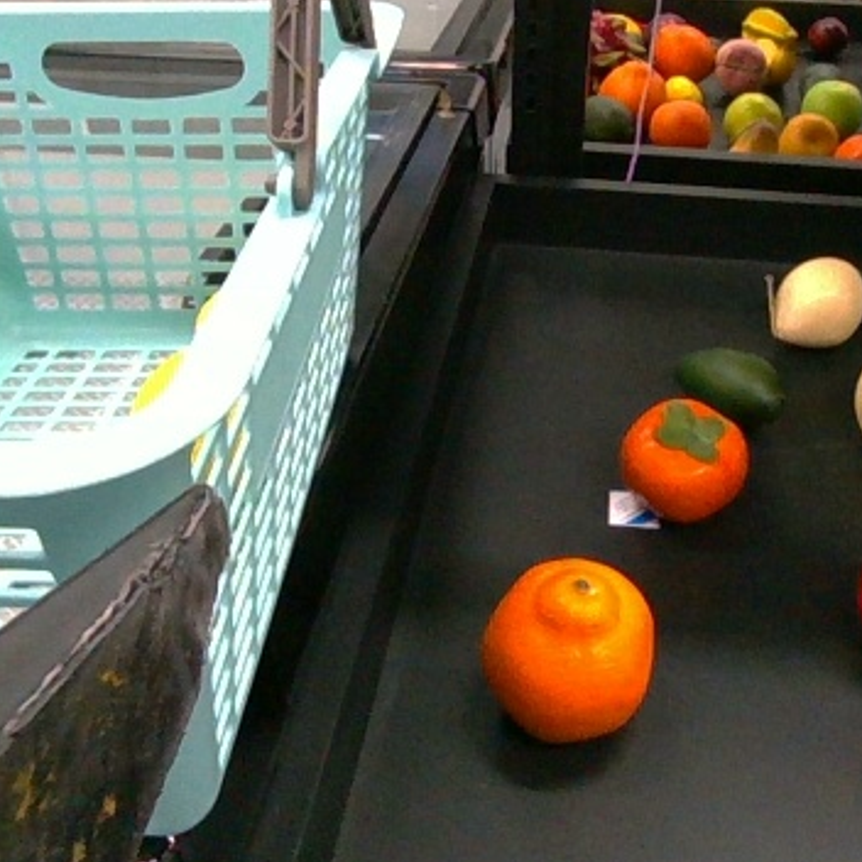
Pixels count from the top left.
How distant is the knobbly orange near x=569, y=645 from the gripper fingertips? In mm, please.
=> 414 mm
